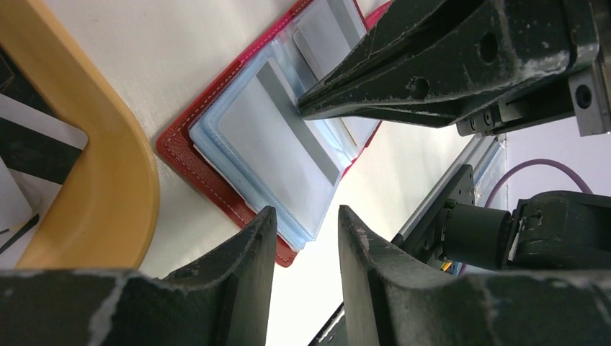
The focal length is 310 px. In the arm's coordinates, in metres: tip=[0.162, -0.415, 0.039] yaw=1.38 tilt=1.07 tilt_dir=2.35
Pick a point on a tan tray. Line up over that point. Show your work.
Tan tray: pixel (96, 230)
Where the gripper would land: (265, 205)
Offset right in the picture: about -0.081 m
Offset up in the picture: about 0.004 m
Picture right, in the arm's axes = (cos(yaw), sin(yaw)) = (cos(1.38), sin(1.38)) = (0.190, 0.982)
Picture up, in the arm's axes = (-sin(yaw), cos(yaw)) = (-0.982, 0.190)
Move = offset right * picture right + offset up * picture up = -0.081 * (0.190, 0.982) + 0.004 * (-0.982, 0.190) = (-0.019, -0.079) m
Target = tip + move = (0.162, -0.415) + (-0.019, -0.079) = (0.143, -0.494) m
Distance to move = sqrt((-0.019)^2 + (-0.079)^2) = 0.081 m
Lined up to begin with (within 0.02 m)? 0.081 >= 0.02, so no
